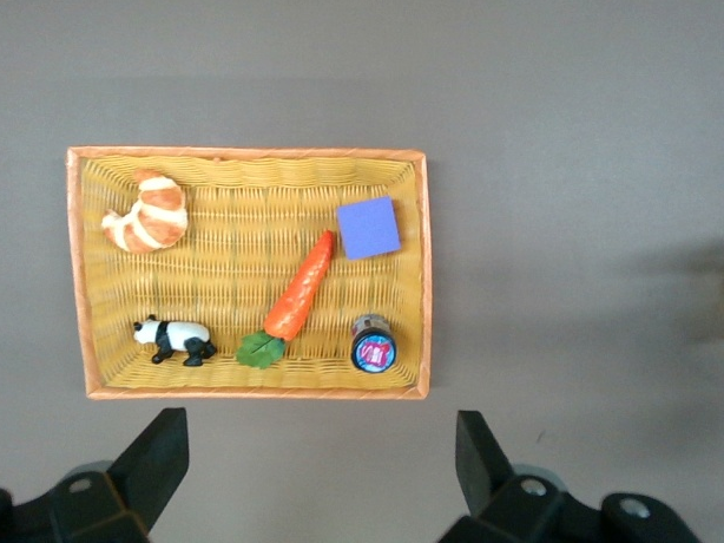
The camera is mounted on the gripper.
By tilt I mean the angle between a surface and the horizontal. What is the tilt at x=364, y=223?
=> About 3 deg
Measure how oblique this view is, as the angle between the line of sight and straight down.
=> About 7 deg
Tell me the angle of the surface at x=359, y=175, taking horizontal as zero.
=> About 64 deg
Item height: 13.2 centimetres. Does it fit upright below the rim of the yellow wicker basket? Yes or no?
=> No
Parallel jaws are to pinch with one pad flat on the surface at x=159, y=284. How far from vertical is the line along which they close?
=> About 1 deg
